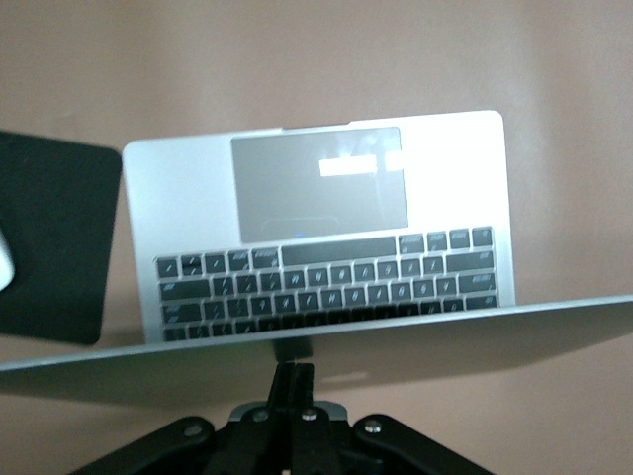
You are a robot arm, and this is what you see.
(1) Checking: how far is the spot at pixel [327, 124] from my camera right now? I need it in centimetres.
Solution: Somewhere near 31.0 cm.
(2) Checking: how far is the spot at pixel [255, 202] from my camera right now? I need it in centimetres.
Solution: Somewhere near 30.6 cm.
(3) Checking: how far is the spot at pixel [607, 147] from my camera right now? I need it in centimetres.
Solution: Somewhere near 31.9 cm.
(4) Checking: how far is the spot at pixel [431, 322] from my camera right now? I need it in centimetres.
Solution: Somewhere near 16.0 cm.
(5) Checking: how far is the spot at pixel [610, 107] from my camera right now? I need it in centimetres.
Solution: Somewhere near 31.8 cm.
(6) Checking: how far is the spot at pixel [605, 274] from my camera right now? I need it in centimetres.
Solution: Somewhere near 32.3 cm.
